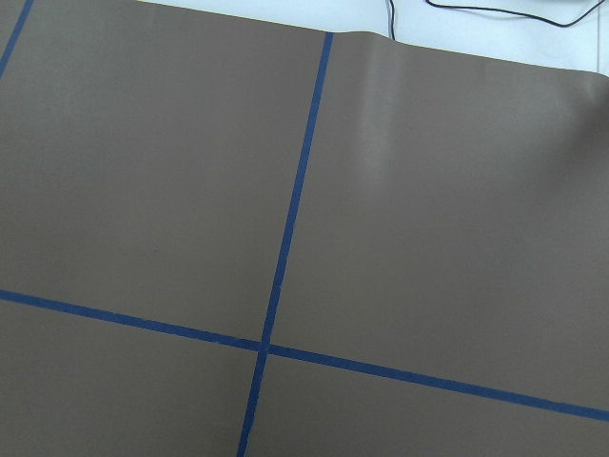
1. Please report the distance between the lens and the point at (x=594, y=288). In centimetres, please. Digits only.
48.6
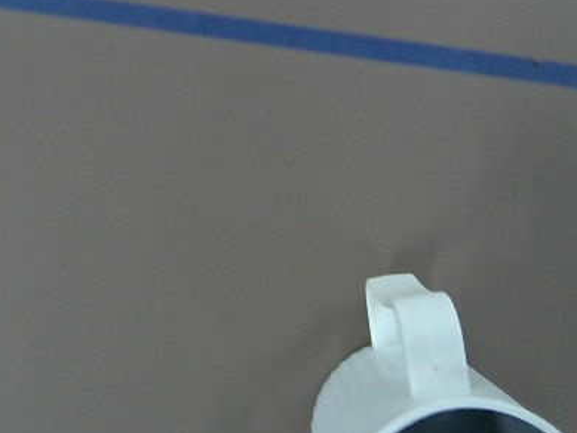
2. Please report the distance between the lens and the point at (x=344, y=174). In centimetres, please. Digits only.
28.5
